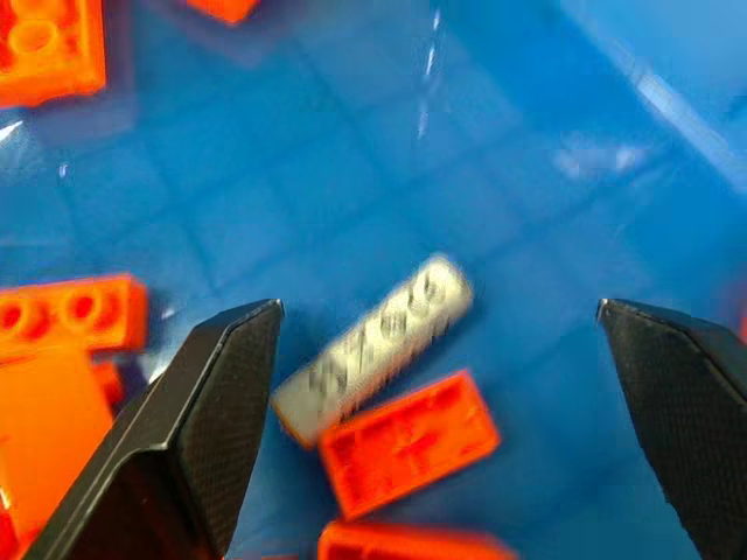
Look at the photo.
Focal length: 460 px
**so where's the silvery battery relative to the camera? x, y, z please, in inches, axes x right, y down, z forward.**
(-0.1, 0.7, 3.9)

